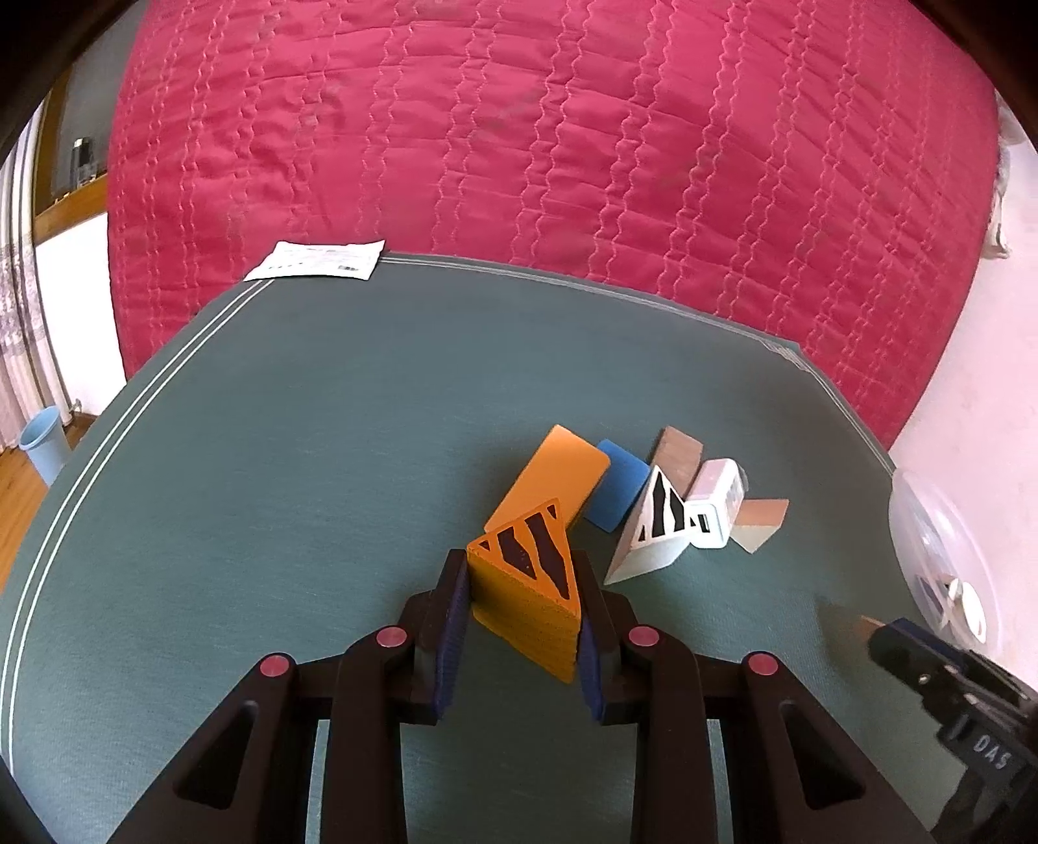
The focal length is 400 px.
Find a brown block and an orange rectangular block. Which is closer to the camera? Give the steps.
Brown block: pixel (679, 452), depth ≈ 22.5 cm
Orange rectangular block: pixel (567, 467), depth ≈ 17.0 cm
Depths: 17.0 < 22.5
Closer to the camera: orange rectangular block
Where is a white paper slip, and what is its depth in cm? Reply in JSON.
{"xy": [290, 259], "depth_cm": 35.9}
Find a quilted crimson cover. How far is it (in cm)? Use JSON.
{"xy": [787, 168], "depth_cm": 34.6}
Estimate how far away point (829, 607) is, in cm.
17.5
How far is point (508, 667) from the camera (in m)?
0.134
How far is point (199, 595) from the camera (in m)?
0.118
